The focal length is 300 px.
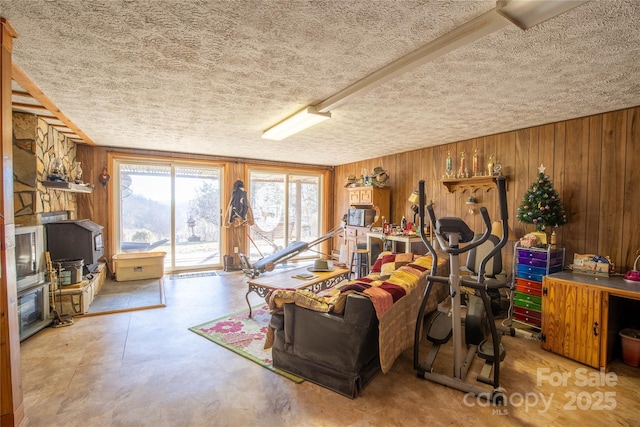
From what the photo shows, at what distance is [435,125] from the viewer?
3.70 metres

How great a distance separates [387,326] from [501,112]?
8.43 feet

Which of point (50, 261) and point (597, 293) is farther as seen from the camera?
point (50, 261)

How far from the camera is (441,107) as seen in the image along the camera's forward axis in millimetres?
3025

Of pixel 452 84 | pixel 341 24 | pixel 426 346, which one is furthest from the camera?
pixel 426 346

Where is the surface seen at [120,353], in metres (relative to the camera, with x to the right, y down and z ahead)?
(-1.84, 1.29, 2.76)

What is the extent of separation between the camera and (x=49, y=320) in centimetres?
334

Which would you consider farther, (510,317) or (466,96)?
(510,317)

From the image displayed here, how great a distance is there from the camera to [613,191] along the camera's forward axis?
3066 millimetres

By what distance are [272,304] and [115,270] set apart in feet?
13.7

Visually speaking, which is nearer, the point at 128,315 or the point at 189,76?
the point at 189,76

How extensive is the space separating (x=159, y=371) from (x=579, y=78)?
13.4ft

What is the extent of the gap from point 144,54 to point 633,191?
444 cm

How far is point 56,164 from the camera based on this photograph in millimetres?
3861

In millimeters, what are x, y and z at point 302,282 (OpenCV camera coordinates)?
(-209, 823, 3555)

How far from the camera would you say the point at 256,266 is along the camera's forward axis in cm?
440

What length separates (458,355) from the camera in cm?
225

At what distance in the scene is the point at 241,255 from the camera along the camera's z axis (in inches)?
180

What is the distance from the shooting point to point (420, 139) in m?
4.49

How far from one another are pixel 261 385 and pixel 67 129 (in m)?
4.28

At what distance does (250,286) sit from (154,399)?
4.97 feet

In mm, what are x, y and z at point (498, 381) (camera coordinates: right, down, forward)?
(1305, 1228, 2180)

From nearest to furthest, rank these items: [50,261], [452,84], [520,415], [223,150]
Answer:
[520,415] → [452,84] → [50,261] → [223,150]
